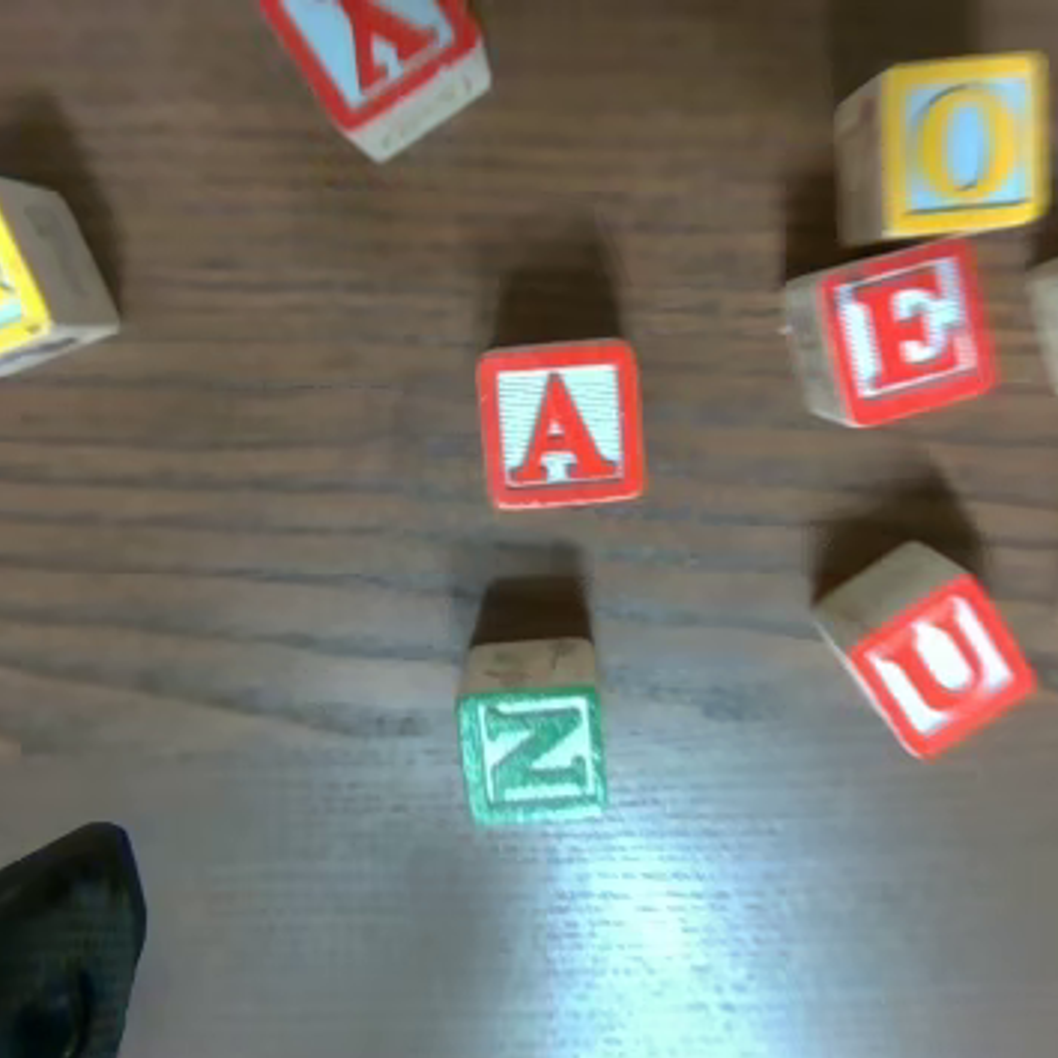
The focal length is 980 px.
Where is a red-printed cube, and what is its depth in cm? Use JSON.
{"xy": [566, 458], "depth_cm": 18.6}
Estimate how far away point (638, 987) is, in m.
0.246
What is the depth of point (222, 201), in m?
0.201
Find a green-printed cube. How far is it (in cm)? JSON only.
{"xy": [530, 691], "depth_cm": 19.6}
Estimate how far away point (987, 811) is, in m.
0.239
